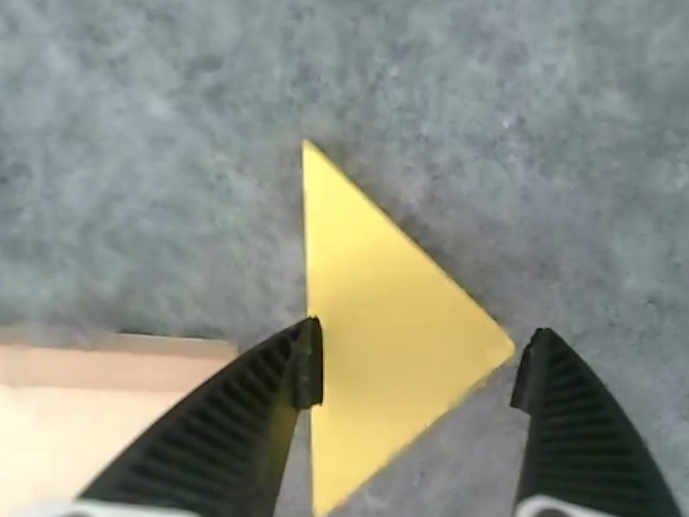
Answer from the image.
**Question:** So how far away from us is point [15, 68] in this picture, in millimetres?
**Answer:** 111 millimetres

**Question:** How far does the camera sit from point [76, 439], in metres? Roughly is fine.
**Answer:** 0.14 metres

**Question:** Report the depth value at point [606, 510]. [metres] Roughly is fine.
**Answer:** 0.08 metres

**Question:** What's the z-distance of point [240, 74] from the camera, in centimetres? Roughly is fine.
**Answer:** 12 centimetres

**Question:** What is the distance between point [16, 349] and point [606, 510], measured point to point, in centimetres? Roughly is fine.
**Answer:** 12 centimetres

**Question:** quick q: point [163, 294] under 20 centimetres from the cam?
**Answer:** Yes

